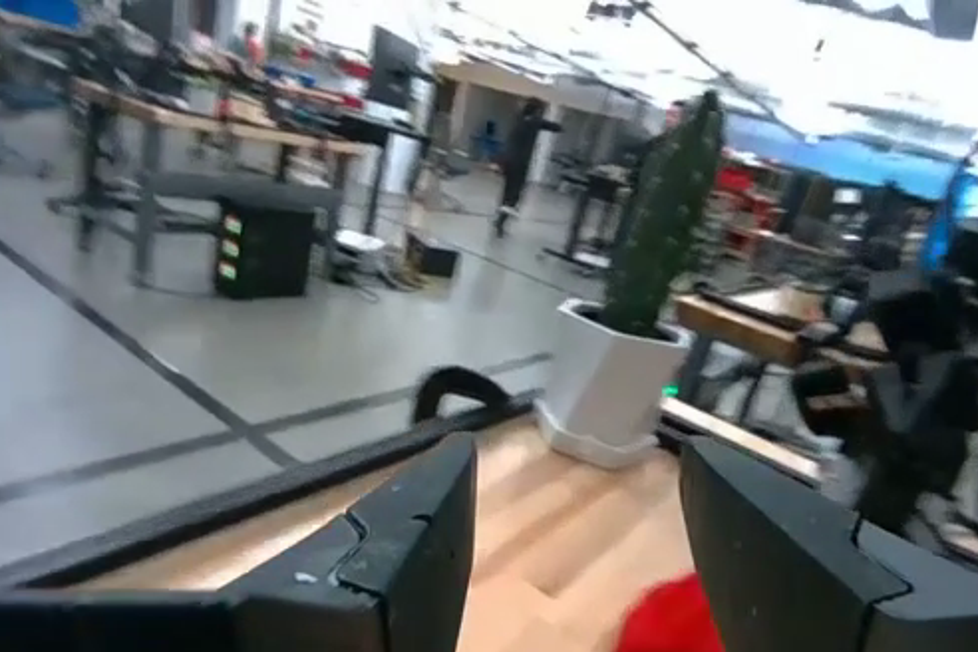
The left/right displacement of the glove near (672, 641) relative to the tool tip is 7.5 cm right.
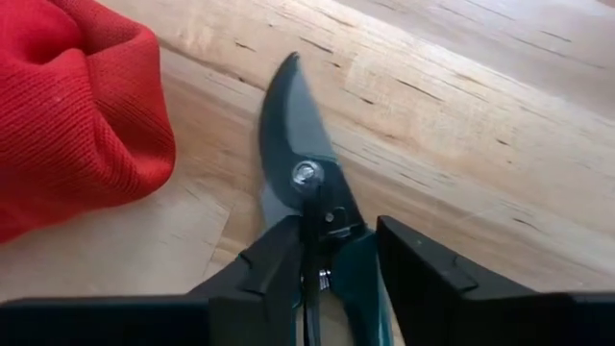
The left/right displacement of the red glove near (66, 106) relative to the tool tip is 6.7 cm left.
